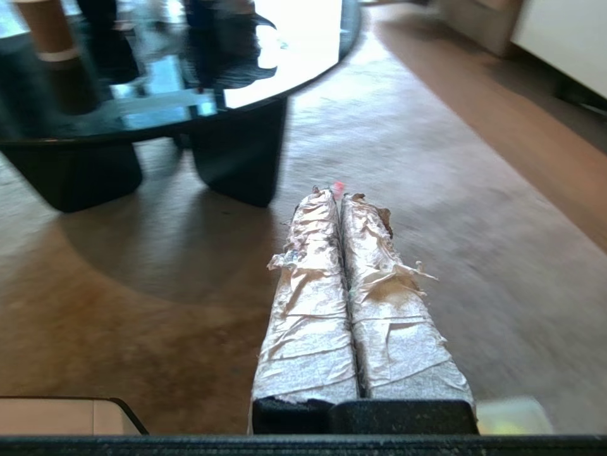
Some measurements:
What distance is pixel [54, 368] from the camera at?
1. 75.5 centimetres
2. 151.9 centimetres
1
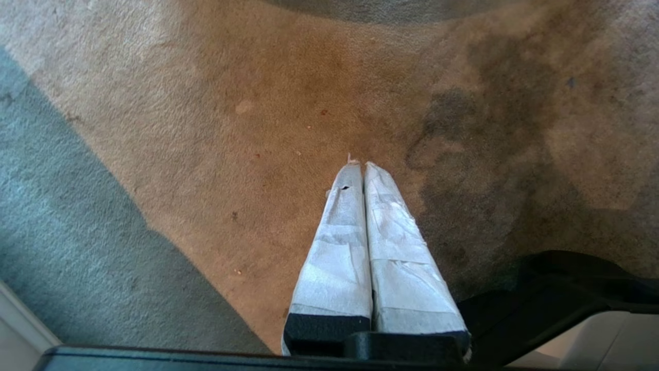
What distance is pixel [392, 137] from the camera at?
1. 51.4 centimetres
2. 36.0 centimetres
1
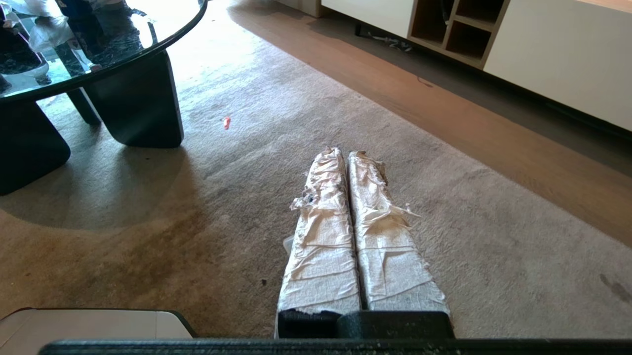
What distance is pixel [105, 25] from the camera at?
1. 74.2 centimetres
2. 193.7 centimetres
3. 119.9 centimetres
1
